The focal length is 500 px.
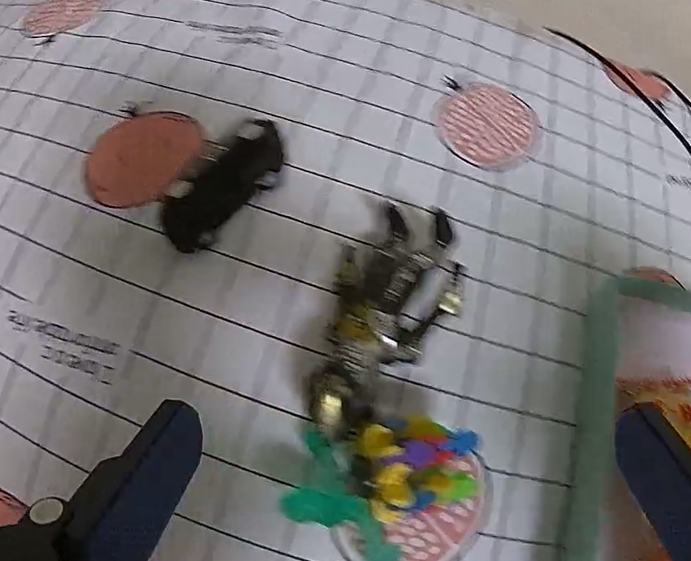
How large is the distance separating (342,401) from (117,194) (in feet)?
0.536

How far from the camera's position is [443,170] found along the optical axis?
0.278m

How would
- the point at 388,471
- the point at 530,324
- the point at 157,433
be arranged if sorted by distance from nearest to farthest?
the point at 157,433, the point at 388,471, the point at 530,324

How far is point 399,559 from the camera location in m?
0.203

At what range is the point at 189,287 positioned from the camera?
0.238 metres

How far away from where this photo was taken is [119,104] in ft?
0.871

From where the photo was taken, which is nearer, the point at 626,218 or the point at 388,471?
the point at 388,471

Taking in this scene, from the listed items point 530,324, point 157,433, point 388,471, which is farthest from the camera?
point 530,324

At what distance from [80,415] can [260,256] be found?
0.397 feet

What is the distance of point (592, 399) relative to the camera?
21.9cm

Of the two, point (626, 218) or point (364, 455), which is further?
point (626, 218)

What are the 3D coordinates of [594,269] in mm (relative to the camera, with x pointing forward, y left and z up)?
(259, -141, 5)

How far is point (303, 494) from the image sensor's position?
18.4 centimetres

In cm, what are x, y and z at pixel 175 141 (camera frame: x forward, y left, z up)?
(26.4, 9.7, 7.7)

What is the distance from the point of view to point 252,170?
23.5 centimetres

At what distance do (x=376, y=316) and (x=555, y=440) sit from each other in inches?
4.63

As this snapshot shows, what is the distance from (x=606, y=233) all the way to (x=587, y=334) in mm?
69

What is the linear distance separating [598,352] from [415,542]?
0.424ft

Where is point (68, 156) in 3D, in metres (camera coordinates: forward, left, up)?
(0.250, 0.162, 0.068)

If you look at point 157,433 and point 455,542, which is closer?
point 157,433

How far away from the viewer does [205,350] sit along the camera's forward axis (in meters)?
0.231

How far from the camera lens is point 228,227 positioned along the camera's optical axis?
0.822ft
